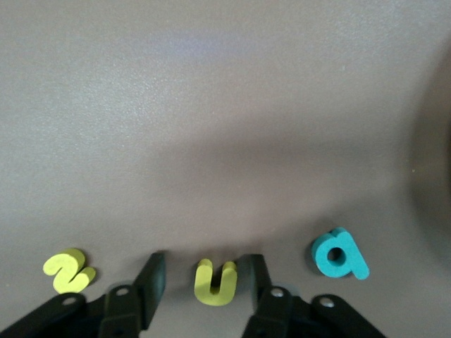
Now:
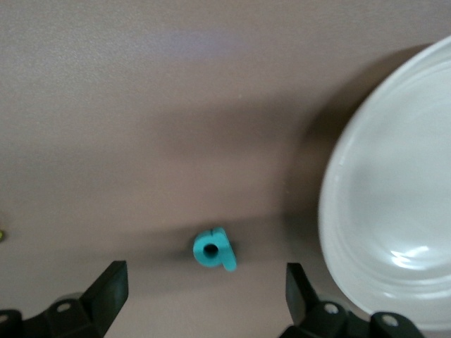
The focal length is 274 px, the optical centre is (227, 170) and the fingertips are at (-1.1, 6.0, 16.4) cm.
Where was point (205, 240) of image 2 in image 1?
[328, 245]
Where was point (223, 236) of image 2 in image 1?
[347, 235]
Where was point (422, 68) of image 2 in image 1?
out of view
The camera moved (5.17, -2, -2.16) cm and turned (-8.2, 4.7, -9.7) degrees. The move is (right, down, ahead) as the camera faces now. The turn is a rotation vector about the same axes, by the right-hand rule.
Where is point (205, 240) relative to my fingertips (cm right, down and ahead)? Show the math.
Same point in image 1: (328, 245)
Lens distortion: small
With the camera's turn undone = (328, 245) rotated by (8.2, -4.7, 9.7) degrees = (291, 216)
Disparity in x = 291 - 205 = 86 px
Pixels from centre = 291 - 227 = 64 px
Depth = (focal length * move right - pixels from centre * move ahead) / disparity = (274 * 5.17 - 64 * (-2.16)) / 86 = (1416.58 - (-138.24)) / 86 = 1554.82 / 86 = 18.1 cm
Right of the camera = (x - centre x) * depth / focal length = (205 - 227) * 18.1 / 274 = -1.5 cm
Down from the camera = (y - centre y) * depth / focal length = (240 - 170) * 18.1 / 274 = 4.6 cm
From the fingertips = (right, down, depth) - fingertips = (-1.5, 4.6, 18.1) - (-1.1, 6.0, 16.4) = (-0.4, -1.4, 1.7) cm
Between the fingers? no
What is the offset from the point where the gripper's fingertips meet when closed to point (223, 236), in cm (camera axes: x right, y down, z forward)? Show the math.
Same point in image 1: (347, 235)
Lens distortion: small
With the camera's turn undone = (347, 235) rotated by (8.2, -4.7, 9.7) degrees = (310, 210)
Disparity in x = 310 - 223 = 87 px
Pixels from centre = 310 - 227 = 83 px
Depth = (focal length * move right - pixels from centre * move ahead) / disparity = (274 * 5.17 - 83 * (-2.16)) / 87 = (1416.58 - (-179.28)) / 87 = 1595.86 / 87 = 18.3 cm
Right of the camera = (x - centre x) * depth / focal length = (223 - 227) * 18.3 / 274 = -0.3 cm
Down from the camera = (y - centre y) * depth / focal length = (236 - 170) * 18.3 / 274 = 4.4 cm
From the fingertips = (right, down, depth) - fingertips = (-0.3, 4.4, 18.3) - (-1.1, 6.0, 16.4) = (0.8, -1.6, 1.9) cm
Between the fingers? no
